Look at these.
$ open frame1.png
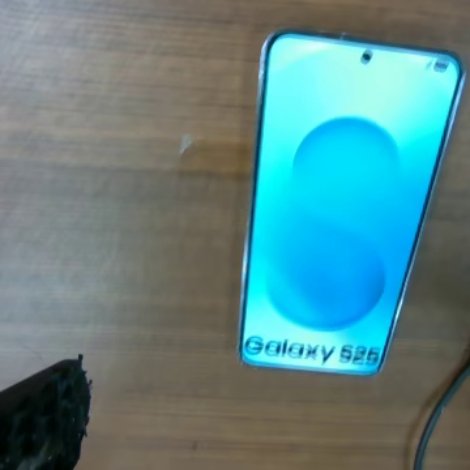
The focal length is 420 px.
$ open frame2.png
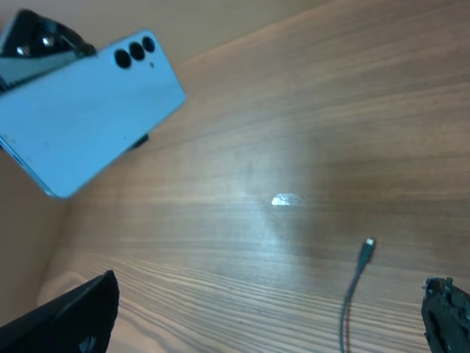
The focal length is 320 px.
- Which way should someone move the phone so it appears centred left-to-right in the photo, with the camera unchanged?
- Right
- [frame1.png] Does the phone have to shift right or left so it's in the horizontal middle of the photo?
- Left
